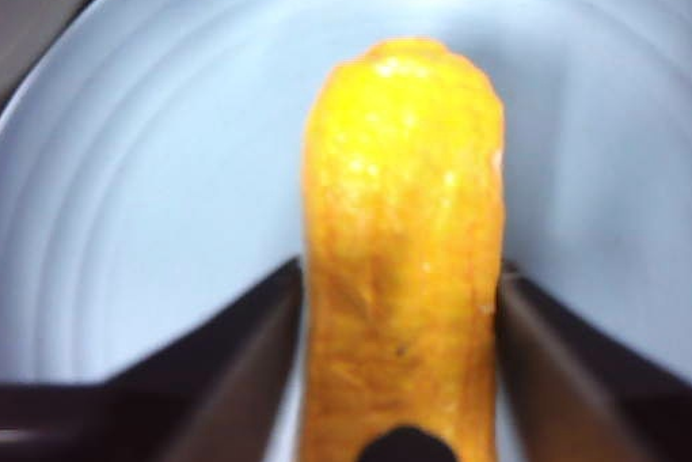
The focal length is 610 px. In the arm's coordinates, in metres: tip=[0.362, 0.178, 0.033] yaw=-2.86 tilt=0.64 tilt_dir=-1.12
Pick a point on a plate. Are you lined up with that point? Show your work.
Plate: at (132, 200)
Going straight down, the gripper lands at: (397, 269)
Gap right in the picture ≈ -0.070 m
Gap up in the picture ≈ 0.018 m
Picture right, in the arm's axes = (cos(yaw), sin(yaw)) = (cos(-2.86), sin(-2.86)) = (-0.961, -0.278)
Picture up, in the arm's axes = (-sin(yaw), cos(yaw)) = (0.278, -0.961)
Move = gap right * picture right + gap up * picture up = -0.070 * (-0.961, -0.278) + 0.018 * (0.278, -0.961) = (0.072, 0.002) m
Goal = tip + move = (0.362, 0.178) + (0.072, 0.002) = (0.434, 0.180) m
Distance to move = sqrt(0.072^2 + 0.002^2) = 0.072 m
Lined up (within 0.02 m)? 0.072 >= 0.02, so no
